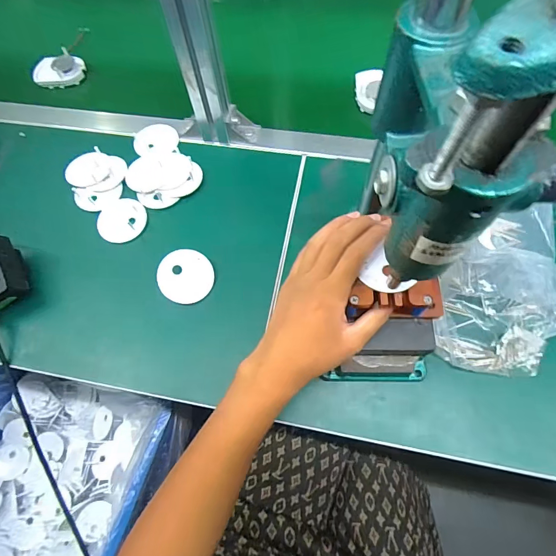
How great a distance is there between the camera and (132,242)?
1.504 feet

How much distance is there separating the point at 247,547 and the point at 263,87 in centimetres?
93.6

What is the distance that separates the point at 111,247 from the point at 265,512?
37.2 centimetres

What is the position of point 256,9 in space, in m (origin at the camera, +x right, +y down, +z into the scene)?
(-0.046, -0.584, 0.794)

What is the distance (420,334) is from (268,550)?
0.312 meters

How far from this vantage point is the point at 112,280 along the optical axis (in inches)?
17.28

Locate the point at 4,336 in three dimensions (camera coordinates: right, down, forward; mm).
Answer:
(-308, 66, 412)

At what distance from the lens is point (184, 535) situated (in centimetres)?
29.9

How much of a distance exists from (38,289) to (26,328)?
0.046 metres

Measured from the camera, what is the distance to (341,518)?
469mm

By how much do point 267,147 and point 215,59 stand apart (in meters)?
0.129

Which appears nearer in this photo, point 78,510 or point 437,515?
point 78,510

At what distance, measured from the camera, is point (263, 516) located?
0.438 m

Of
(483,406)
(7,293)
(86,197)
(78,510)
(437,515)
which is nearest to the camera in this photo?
(483,406)

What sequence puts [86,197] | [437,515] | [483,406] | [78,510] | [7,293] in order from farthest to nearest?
[437,515], [78,510], [86,197], [7,293], [483,406]

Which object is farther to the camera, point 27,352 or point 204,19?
point 27,352

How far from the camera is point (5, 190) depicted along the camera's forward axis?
1.606 feet

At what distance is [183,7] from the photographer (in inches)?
14.05

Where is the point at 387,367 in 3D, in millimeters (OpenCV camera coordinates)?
(107, 88, 359)

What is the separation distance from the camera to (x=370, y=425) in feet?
1.207

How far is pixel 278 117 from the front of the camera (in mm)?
978

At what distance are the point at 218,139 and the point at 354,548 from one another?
557 millimetres

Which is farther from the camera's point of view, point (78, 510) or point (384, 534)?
point (78, 510)
